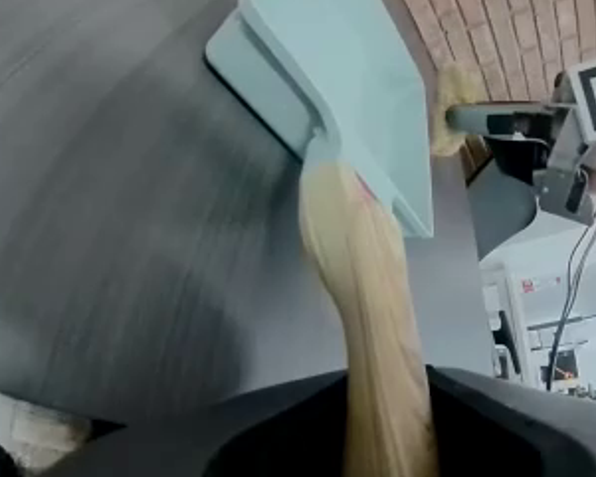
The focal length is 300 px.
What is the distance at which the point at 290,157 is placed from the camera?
0.140 m

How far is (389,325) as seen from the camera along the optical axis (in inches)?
3.29

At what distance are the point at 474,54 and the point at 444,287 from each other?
684 millimetres

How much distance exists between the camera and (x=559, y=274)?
3.663 feet

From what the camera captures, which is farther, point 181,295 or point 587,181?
point 587,181

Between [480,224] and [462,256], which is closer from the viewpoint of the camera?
[462,256]

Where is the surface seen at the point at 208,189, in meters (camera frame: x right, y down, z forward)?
(-0.030, -0.016, 0.102)

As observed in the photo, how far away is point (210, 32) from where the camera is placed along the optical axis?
111 millimetres

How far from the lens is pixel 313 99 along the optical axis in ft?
0.369

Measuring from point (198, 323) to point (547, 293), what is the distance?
179.2 centimetres

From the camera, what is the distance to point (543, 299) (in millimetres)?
1299

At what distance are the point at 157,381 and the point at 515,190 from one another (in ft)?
3.473

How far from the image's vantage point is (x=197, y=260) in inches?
3.69

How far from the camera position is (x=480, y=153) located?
2.863ft

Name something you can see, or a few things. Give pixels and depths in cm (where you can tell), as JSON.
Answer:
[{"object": "light blue pan", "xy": [331, 70]}, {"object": "dark table", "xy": [6, 119]}, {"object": "pale wooden handle", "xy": [373, 377], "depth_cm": 7.8}]

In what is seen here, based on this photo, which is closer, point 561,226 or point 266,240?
point 266,240

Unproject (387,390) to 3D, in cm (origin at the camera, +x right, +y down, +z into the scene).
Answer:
(2.3, 4.3, 7.6)

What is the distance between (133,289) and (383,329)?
0.224 ft
